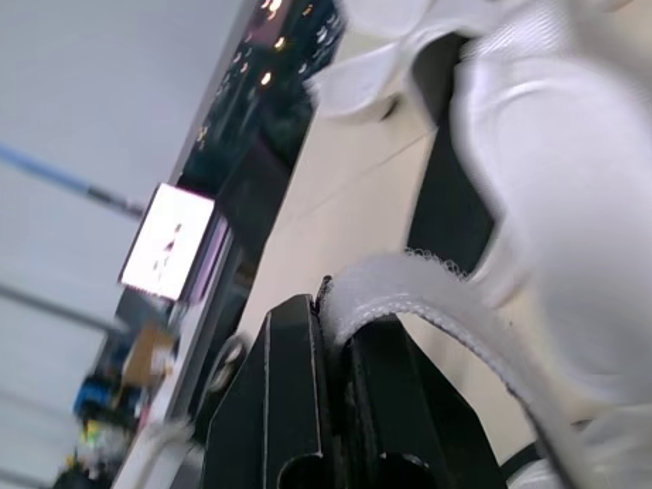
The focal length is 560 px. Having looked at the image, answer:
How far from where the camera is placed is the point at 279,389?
0.065 metres

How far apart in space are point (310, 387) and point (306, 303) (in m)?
0.019

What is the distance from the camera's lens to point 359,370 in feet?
0.225

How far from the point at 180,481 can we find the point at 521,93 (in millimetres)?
146

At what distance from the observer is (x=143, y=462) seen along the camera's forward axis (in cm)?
16.1

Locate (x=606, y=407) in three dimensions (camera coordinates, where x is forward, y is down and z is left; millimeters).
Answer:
(178, 52, -89)

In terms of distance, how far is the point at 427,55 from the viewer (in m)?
0.298

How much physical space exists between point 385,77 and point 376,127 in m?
0.169

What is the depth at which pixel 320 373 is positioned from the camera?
68 mm

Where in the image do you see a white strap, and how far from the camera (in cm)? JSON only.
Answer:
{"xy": [443, 307], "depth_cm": 7.5}

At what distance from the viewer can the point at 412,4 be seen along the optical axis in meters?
0.351

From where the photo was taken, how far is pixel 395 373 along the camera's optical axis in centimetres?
6.8

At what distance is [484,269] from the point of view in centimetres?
23.8

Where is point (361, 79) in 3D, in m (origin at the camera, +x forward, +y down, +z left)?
(0.371, -0.109, -0.023)
